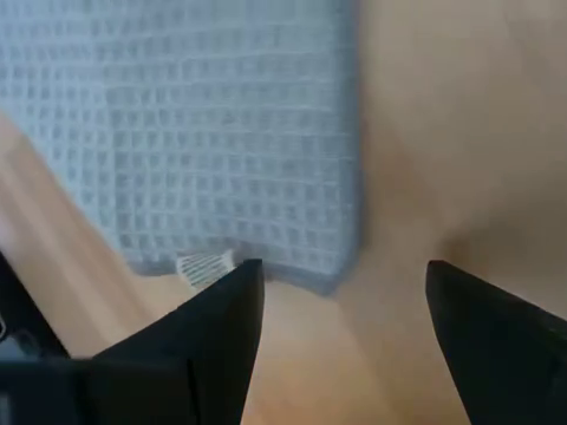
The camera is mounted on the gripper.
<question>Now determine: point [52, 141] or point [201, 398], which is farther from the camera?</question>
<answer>point [52, 141]</answer>
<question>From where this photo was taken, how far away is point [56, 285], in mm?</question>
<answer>214 mm</answer>
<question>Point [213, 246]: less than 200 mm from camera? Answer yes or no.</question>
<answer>yes</answer>
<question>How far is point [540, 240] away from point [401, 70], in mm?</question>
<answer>56 mm</answer>
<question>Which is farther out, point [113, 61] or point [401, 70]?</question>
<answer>point [113, 61]</answer>
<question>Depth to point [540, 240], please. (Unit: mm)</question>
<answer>92 mm</answer>
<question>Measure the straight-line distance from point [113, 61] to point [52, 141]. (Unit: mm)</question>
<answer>45 mm</answer>
